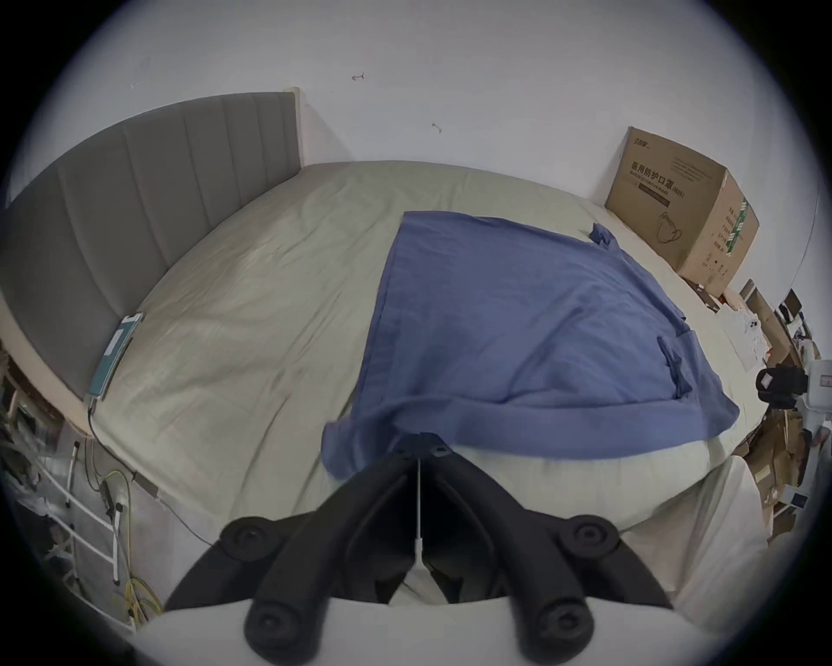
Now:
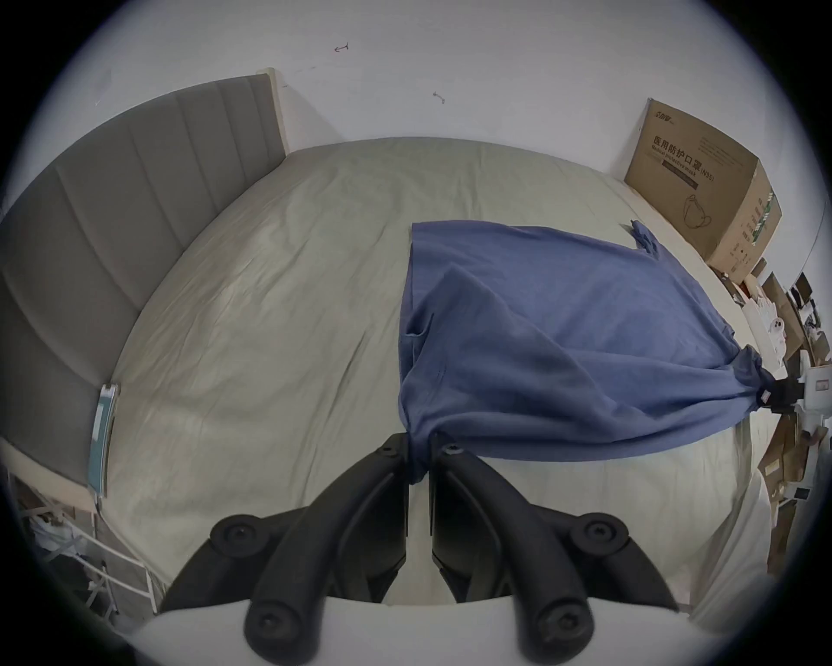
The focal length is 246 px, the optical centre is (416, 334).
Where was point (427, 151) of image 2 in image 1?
[421, 172]
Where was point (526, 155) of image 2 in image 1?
[510, 180]
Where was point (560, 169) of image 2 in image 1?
[538, 192]
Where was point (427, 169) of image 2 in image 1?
[418, 186]
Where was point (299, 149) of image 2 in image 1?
[313, 163]
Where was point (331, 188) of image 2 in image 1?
[339, 194]
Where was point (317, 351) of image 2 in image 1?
[317, 286]
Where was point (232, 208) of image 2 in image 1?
[255, 203]
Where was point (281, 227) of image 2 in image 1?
[298, 217]
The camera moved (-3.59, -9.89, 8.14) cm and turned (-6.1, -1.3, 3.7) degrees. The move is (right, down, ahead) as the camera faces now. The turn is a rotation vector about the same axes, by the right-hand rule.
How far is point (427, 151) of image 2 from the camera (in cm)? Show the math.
In image 1: (421, 172)
Lens distortion: too large to triangulate
Depth by eye: about 57.8 cm
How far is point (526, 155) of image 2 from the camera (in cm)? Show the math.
In image 1: (510, 180)
Lens distortion: too large to triangulate
Depth by eye: about 65.2 cm
